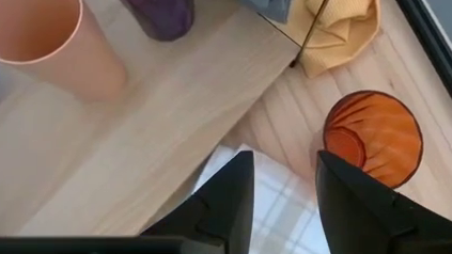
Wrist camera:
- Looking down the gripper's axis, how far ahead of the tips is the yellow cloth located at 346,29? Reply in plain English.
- Projected onto the approach axis, the distance from the fingertips to the yellow cloth located at 346,29 comes to 34.8 cm.
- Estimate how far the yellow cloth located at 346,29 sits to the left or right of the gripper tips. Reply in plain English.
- In the left-right direction, the yellow cloth located at 346,29 is displaced from the claw by 10.2 cm right.
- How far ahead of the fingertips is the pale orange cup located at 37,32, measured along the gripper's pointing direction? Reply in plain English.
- The forward distance from the fingertips along the approach axis to the pale orange cup located at 37,32 is 20.2 cm.
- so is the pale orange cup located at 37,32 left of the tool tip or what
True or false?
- True
